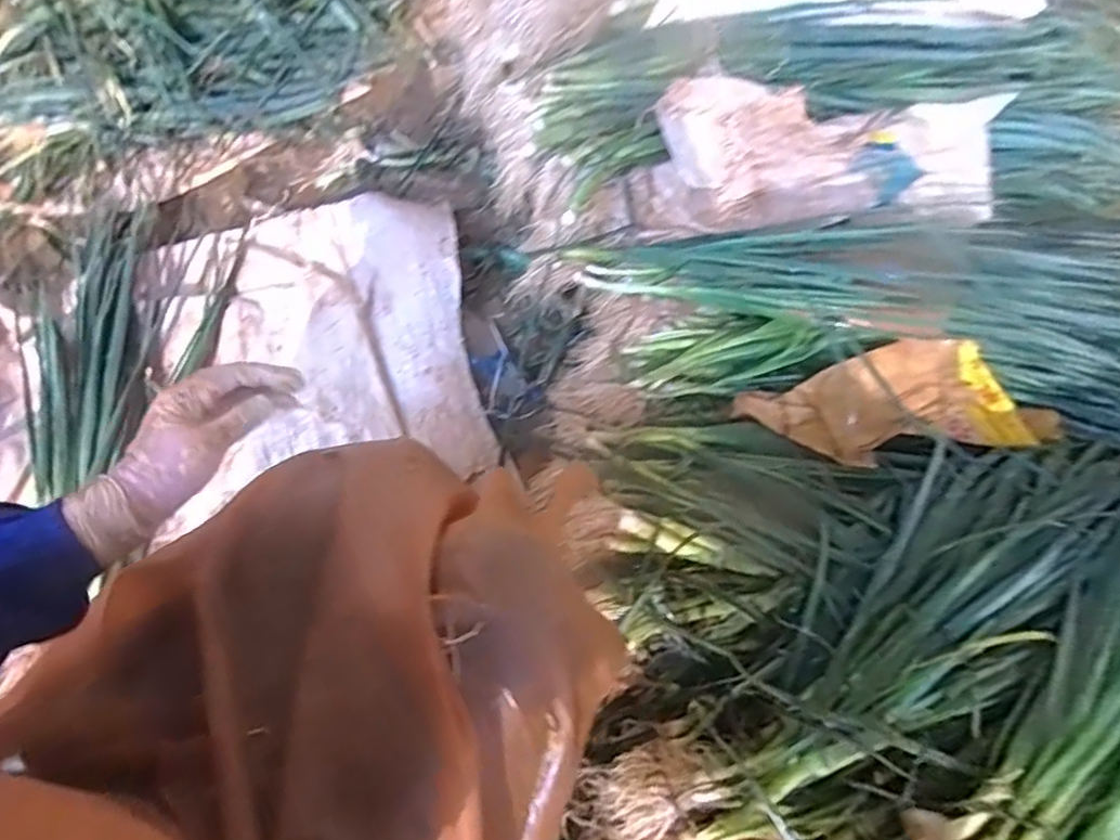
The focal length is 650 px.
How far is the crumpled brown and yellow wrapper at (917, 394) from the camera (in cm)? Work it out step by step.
Edge pixels: (735, 400), (1060, 436)
Physical size ≈ 38.0 cm
Apparent size = sqrt((1060 - 735)^2 + (436 - 400)^2) = 327 px
Distance from the camera = focal length * physical size / apparent size = 650 * 38.0 / 327 = 75.5 cm
